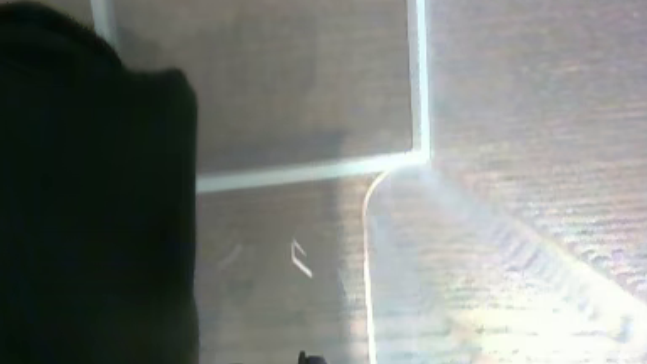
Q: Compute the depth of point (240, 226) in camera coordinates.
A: 14.4 centimetres
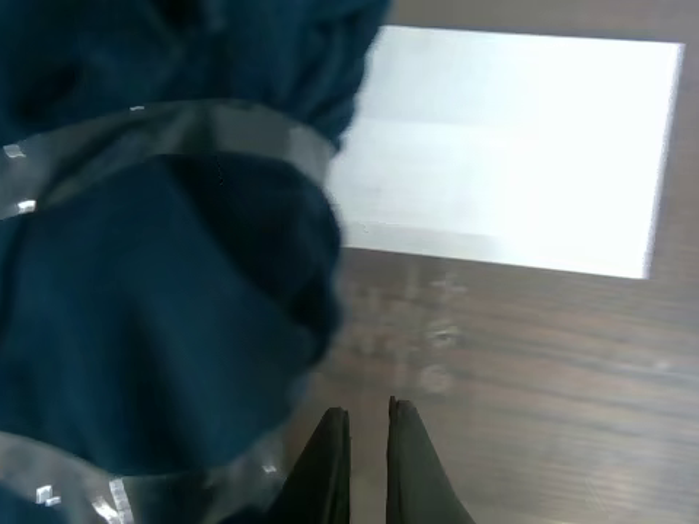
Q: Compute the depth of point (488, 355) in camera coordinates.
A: 15.6 centimetres
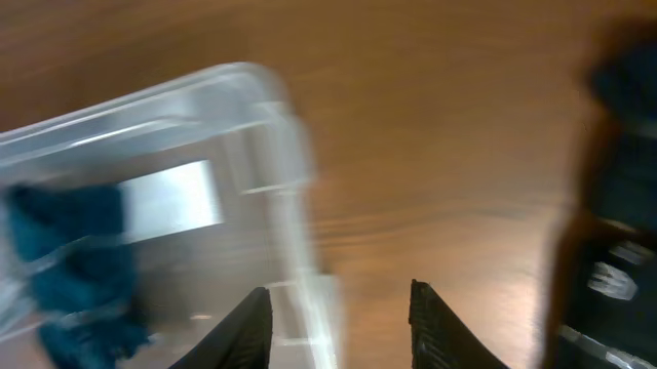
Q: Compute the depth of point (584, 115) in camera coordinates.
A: 29.4 centimetres
